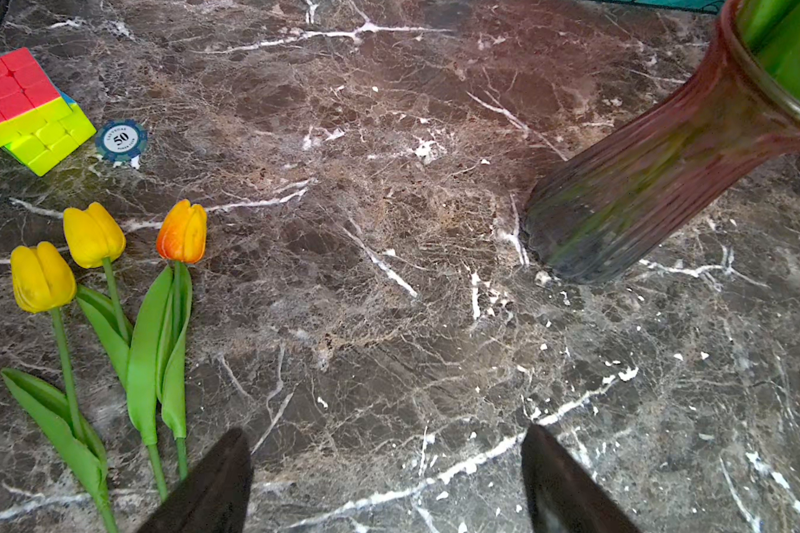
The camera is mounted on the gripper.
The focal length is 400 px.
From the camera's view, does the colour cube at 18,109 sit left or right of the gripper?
left
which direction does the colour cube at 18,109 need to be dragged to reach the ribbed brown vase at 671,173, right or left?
right
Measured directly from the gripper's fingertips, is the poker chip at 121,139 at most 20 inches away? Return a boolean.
true
